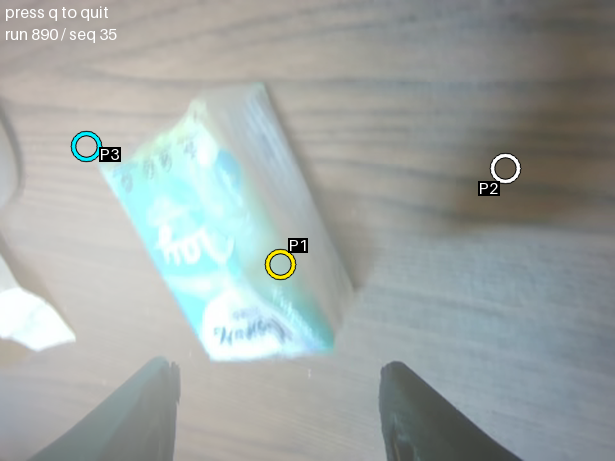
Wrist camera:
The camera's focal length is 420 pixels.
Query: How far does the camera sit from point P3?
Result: About 15.4cm
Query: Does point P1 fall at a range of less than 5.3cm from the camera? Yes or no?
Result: No
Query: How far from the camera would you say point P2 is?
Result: About 10.1cm
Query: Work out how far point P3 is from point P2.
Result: About 14.3cm
